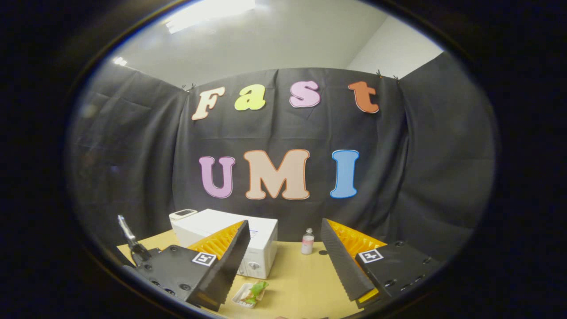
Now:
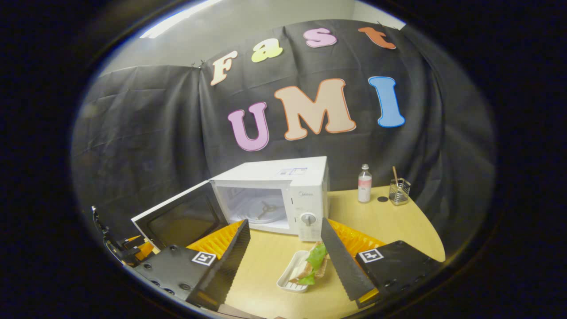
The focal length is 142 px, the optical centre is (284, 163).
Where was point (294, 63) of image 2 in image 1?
[270, 123]
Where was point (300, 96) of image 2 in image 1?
[266, 162]
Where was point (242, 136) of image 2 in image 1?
[209, 182]
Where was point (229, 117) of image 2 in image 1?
[200, 160]
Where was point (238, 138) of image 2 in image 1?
[204, 182]
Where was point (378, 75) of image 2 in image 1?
[344, 148]
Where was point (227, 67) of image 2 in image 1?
[211, 105]
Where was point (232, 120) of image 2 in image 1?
[202, 164]
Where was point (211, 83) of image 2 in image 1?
[193, 117]
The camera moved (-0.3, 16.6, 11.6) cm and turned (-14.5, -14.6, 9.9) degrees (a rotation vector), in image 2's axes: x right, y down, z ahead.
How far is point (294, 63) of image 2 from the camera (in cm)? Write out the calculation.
In image 1: (270, 123)
Lens distortion: too large to triangulate
Depth by eye ≈ 59.0 cm
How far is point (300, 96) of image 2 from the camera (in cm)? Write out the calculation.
In image 1: (266, 162)
Lens distortion: too large to triangulate
Depth by eye ≈ 63.3 cm
